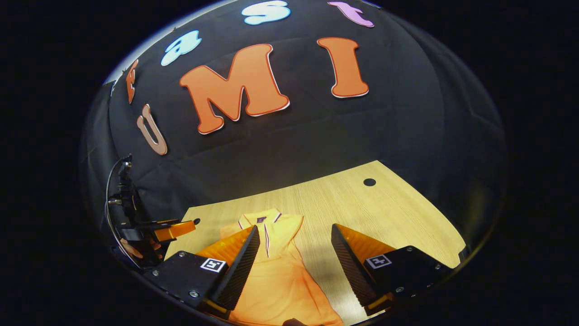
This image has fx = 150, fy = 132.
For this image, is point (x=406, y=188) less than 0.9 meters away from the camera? yep
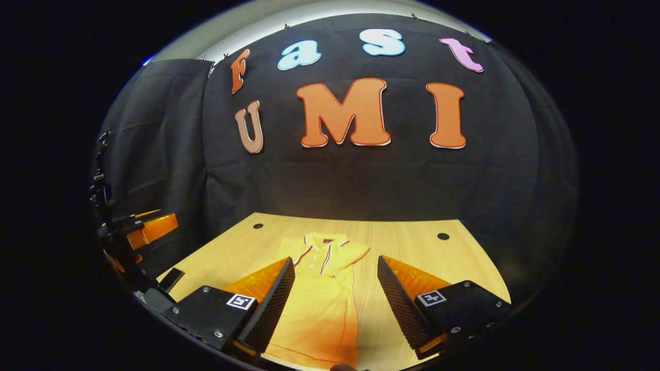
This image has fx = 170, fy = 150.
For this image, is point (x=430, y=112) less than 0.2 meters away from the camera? nope
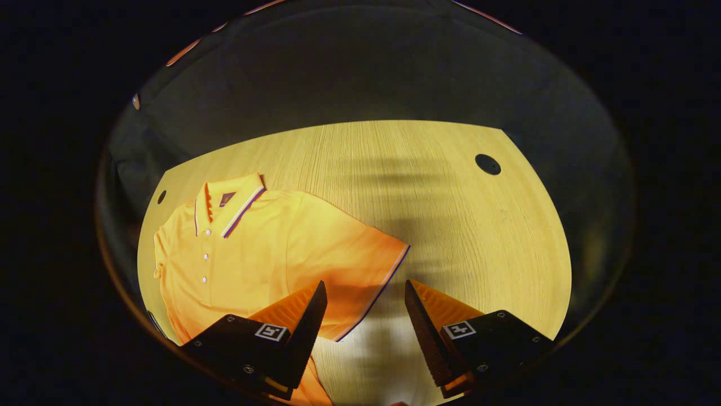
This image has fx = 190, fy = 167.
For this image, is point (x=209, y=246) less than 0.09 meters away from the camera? nope
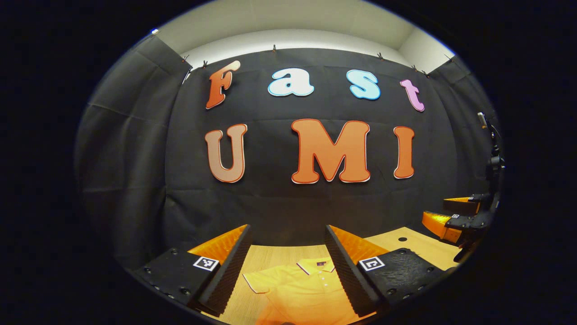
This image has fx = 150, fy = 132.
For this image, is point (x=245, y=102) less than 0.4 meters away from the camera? nope
